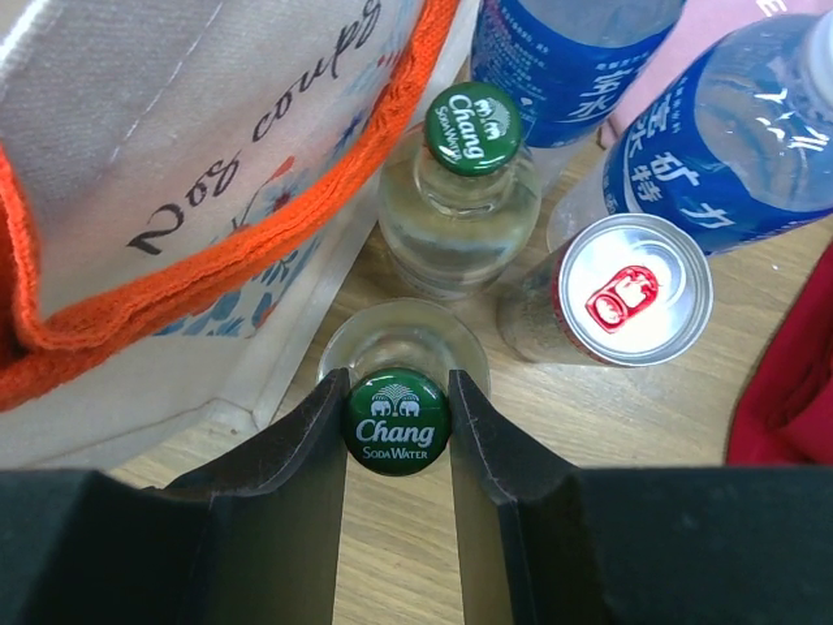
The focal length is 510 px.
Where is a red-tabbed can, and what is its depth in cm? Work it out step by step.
Location: (622, 296)
Edges: (605, 219), (605, 363)
Apparent size = 363 - 219 = 144 px
True size ~ 4.8 cm
Distance = focal length * true size / apparent size = 510 * 4.8 / 144 = 17.0 cm
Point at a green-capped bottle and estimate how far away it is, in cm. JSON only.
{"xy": [458, 185], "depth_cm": 15.1}
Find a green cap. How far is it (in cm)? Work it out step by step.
Location: (473, 120)
Edges: (430, 150), (515, 107)
Apparent size = sqrt((515 - 430)**2 + (150 - 107)**2) = 95 px
True size ~ 2.6 cm
Distance = focal length * true size / apparent size = 510 * 2.6 / 95 = 14.0 cm
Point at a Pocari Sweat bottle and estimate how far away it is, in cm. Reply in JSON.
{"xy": [726, 156], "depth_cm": 14.1}
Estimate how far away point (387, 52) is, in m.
0.166
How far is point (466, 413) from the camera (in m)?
0.109
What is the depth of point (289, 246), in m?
0.144
